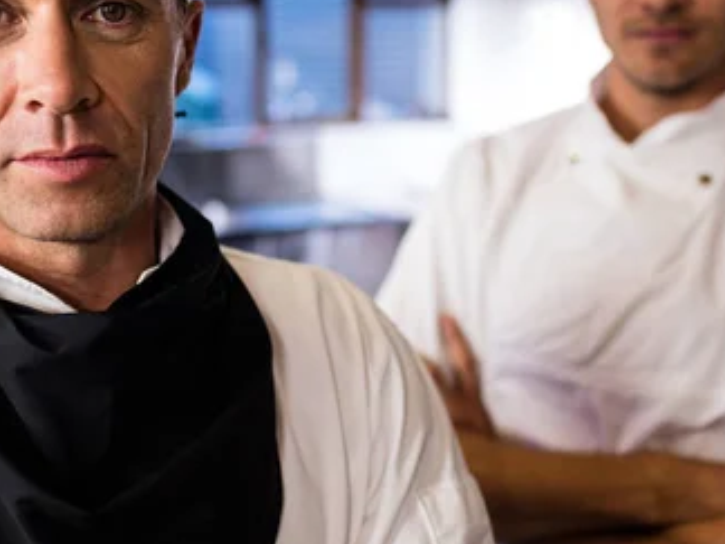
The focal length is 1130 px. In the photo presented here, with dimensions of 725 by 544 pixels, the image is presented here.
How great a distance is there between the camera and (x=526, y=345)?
5.31 feet

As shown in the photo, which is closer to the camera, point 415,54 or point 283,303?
point 283,303

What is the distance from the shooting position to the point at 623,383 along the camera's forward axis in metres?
1.56

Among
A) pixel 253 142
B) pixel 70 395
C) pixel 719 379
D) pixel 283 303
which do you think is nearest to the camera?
pixel 70 395

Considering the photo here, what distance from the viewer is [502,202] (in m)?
1.67

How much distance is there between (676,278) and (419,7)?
712 cm

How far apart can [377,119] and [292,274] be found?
711 centimetres

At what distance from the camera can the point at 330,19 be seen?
314 inches

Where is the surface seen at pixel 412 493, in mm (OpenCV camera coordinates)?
(49, 217, 1129)

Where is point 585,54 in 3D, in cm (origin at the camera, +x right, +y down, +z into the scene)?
(154, -151, 791)

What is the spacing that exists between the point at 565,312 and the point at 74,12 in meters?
0.88

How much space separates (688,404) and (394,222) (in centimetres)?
501

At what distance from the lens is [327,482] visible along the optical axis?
1126 millimetres

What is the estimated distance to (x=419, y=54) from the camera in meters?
8.51

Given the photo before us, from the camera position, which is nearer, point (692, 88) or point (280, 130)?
point (692, 88)

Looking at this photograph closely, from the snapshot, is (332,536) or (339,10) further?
(339,10)

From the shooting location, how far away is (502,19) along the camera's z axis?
27.9 ft

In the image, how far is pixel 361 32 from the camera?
807 centimetres

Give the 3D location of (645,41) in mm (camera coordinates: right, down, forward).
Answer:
(374, -306, 1509)

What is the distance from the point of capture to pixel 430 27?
849cm

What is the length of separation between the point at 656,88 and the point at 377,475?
28.2 inches

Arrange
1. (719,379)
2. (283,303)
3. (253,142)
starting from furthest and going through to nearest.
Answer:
(253,142), (719,379), (283,303)

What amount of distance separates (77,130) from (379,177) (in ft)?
24.0
